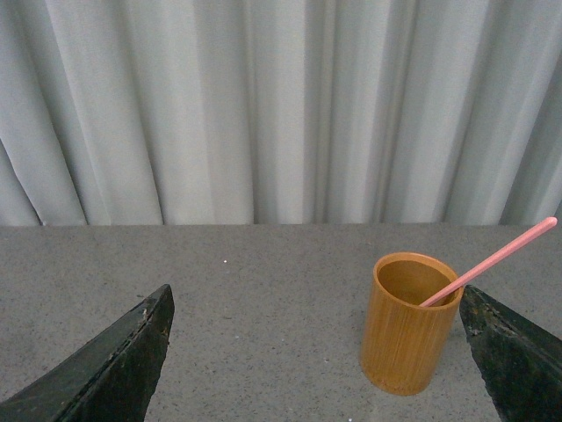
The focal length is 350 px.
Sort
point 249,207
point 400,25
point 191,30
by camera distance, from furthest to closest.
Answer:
1. point 249,207
2. point 400,25
3. point 191,30

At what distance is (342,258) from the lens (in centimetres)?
57.2

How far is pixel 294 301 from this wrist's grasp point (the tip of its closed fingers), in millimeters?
397

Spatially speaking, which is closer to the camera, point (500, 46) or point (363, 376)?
point (363, 376)

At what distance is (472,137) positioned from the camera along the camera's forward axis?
2.088ft

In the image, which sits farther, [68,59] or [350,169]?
[350,169]

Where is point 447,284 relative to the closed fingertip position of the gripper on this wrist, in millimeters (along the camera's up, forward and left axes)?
(-46, 244, -156)

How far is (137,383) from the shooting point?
80 mm

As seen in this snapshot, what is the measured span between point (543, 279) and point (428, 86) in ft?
1.144

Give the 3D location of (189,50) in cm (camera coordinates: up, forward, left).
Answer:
(23.7, 50.0, 13.3)

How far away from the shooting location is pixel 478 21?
491 mm

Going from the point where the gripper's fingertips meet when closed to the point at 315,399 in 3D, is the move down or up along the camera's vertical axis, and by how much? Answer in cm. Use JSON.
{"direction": "down", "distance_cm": 17.0}

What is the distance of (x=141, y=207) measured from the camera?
0.639 meters

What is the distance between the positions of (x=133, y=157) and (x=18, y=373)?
34.0cm

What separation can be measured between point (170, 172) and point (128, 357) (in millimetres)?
587

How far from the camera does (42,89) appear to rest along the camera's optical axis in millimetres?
554

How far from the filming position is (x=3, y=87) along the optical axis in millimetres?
507

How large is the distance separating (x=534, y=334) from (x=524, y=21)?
62.7cm

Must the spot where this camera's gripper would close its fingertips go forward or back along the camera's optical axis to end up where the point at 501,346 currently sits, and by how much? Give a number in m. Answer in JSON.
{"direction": "back", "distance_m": 0.017}

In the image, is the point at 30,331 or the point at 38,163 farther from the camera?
the point at 38,163

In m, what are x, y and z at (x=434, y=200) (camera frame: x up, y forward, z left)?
(0.028, 0.652, -0.286)

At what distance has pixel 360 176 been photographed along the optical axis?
62.9 cm

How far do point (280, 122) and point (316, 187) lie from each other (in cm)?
15.1

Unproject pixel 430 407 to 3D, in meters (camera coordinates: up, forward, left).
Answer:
(-0.198, 0.357, -0.154)

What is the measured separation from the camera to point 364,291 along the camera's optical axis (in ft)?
1.652

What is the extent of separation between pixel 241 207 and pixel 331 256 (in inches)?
7.60

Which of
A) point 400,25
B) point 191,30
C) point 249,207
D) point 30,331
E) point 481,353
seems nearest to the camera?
point 481,353
